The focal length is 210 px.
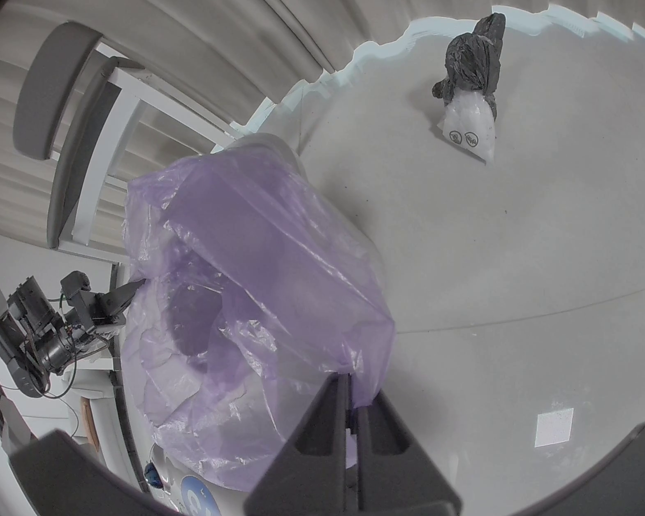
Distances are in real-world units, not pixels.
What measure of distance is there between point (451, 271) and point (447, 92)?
0.273m

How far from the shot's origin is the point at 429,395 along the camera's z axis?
24.9cm

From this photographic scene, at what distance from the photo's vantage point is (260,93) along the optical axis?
64.7 centimetres

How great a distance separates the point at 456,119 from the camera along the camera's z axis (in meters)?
0.251

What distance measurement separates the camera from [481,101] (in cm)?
21.1

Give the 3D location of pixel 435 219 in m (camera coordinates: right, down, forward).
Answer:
(0.173, -0.061, 0.300)

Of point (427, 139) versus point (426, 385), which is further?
point (427, 139)

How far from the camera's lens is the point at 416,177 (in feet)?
1.083

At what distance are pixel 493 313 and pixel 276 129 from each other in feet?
2.366

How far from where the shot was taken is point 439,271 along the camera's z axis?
28.3cm

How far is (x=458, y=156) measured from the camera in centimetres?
29.2

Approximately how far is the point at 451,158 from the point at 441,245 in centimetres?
15.4

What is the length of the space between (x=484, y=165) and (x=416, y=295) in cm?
23.7

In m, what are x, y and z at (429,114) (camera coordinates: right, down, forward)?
(0.199, -0.281, 0.335)

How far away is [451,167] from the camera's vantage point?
297 mm

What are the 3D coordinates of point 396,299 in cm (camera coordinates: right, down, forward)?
(11.3, 6.4, 31.2)

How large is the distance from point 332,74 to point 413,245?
589mm

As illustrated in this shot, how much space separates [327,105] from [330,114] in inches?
1.92

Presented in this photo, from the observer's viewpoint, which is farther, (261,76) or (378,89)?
(261,76)

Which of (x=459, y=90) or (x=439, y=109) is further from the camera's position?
(x=439, y=109)

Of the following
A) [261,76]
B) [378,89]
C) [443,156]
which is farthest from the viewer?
[261,76]

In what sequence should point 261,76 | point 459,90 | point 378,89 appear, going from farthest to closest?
point 261,76
point 378,89
point 459,90

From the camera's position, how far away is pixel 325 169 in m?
0.451
